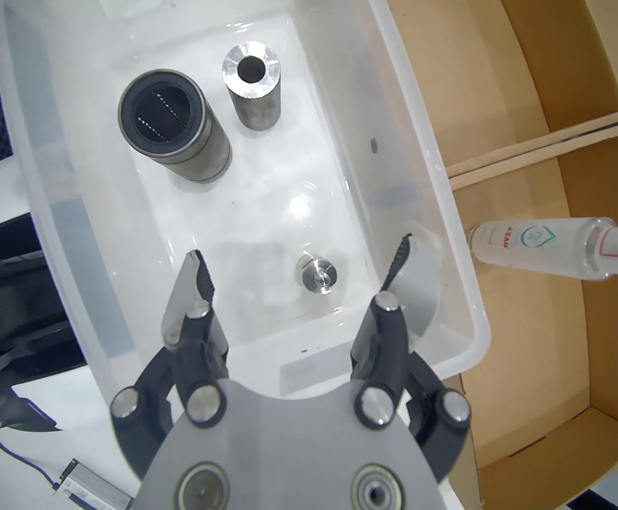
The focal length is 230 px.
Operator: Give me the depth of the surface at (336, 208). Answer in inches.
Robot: 8.0 inches
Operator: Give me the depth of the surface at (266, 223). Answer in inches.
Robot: 7.9 inches
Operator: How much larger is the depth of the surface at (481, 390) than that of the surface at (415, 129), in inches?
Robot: 4.4 inches
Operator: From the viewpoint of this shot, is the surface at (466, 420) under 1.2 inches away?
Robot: no
